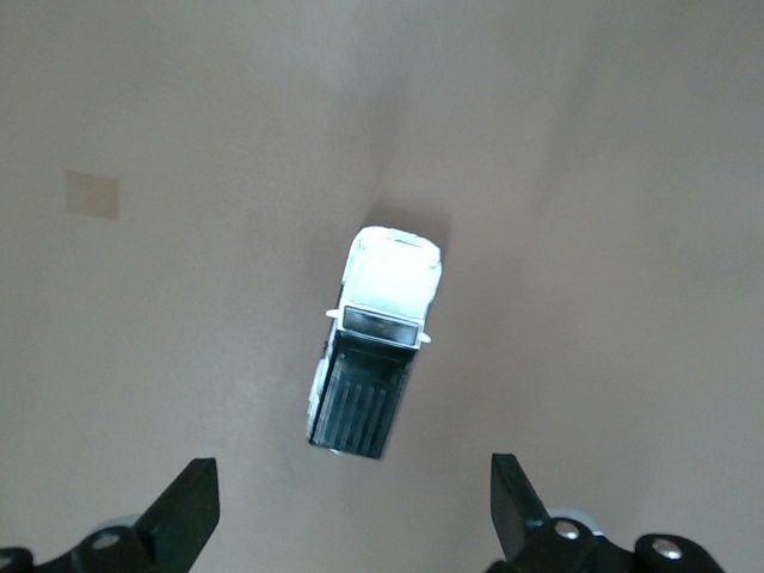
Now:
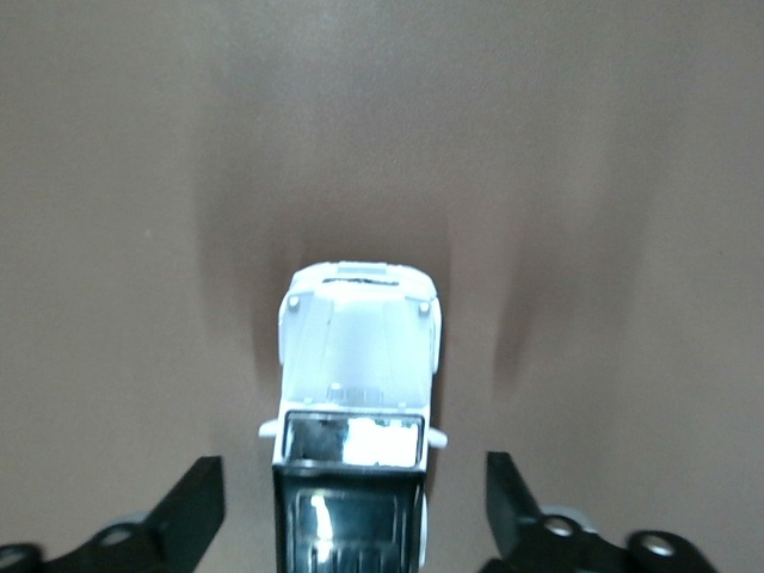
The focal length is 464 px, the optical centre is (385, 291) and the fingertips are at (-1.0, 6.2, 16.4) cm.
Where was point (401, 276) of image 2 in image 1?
[423, 244]
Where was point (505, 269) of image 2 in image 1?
[481, 255]
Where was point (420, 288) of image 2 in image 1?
[433, 252]
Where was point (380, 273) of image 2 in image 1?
[412, 240]
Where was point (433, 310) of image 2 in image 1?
[438, 267]
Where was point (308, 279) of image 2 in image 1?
[371, 234]
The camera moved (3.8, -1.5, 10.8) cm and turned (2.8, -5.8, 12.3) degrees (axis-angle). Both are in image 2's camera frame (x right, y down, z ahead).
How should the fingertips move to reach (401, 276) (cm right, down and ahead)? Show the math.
Same point in image 1: (423, 244)
Lens distortion: small
With the camera's turn undone = (423, 244) rotated by (-2.8, 5.8, -12.3) degrees = (462, 254)
Parallax in x = 462 − 401 = 61 px
Pixels from centre = 462 − 385 = 77 px
Depth = (focal length × move right − pixels from centre × move ahead) ÷ parallax = (464 × 3.8 − 77 × 10.8) ÷ 61 = (1763.2 − 831.6) ÷ 61 = 931.6 ÷ 61 = 15.3 cm
Right of the camera = (x − centre x) × depth ÷ focal length = (401 − 385) × 15.3 ÷ 464 = 0.5 cm
Down from the camera = (y − centre y) × depth ÷ focal length = (276 − 291) × 15.3 ÷ 464 = -0.5 cm
From the fingertips = (right, down, depth) − fingertips = (0.5, -0.5, 15.3) − (-1.0, 6.2, 16.4) = (1.5, -6.7, -1.1) cm
Between the fingers? no
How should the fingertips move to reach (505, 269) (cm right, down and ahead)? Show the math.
Same point in image 1: (481, 255)
Lens distortion: small, but the point shifts too little to triangulate reliably
Estimated depth ≈ 16.4 cm
Right of the camera = (x − centre x) × depth ÷ focal length = (505 − 385) × 16.4 ÷ 464 = 4.2 cm
Down from the camera = (y − centre y) × depth ÷ focal length = (269 − 291) × 16.4 ÷ 464 = -0.8 cm
From the fingertips = (right, down, depth) − fingertips = (4.2, -0.8, 16.4) − (-1.0, 6.2, 16.4) = (5.2, -7.0, 0.0) cm
Between the fingers? no
